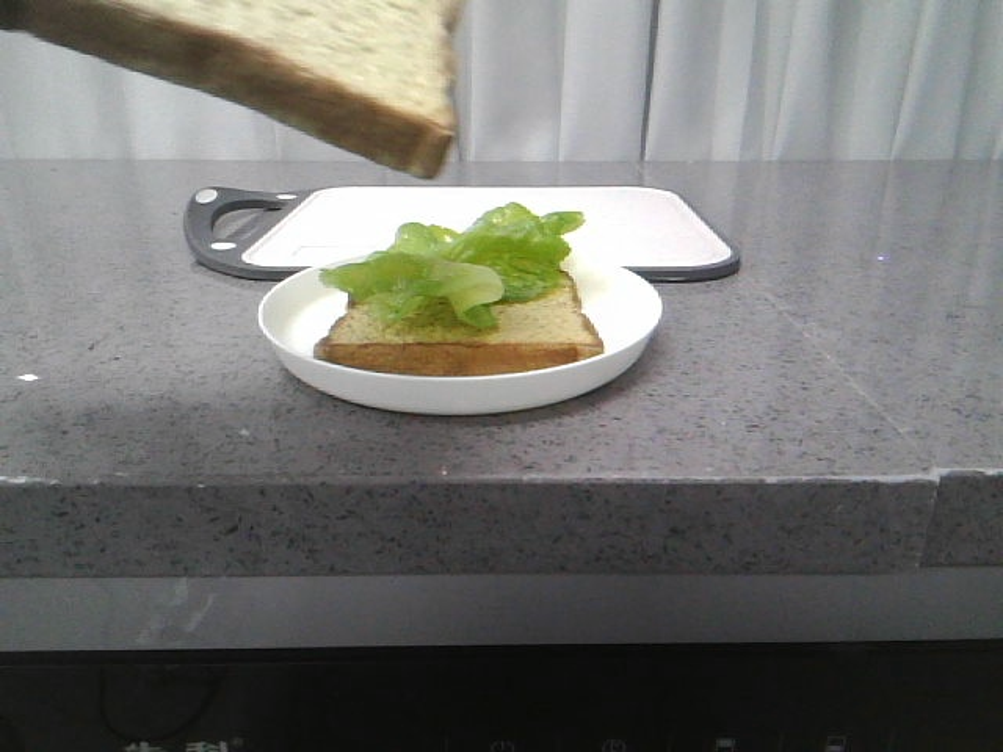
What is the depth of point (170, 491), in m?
0.259
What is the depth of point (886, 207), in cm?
86.0
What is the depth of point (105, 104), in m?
0.829
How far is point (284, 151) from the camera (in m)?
0.843
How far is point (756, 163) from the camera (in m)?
0.861
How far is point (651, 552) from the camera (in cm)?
27.0
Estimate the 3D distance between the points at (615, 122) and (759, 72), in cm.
17.0
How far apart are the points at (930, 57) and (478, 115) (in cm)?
47.2
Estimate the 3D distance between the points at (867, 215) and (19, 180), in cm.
96.3
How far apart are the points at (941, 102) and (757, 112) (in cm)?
18.8
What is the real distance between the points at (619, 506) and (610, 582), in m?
0.053
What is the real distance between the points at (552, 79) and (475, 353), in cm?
61.7
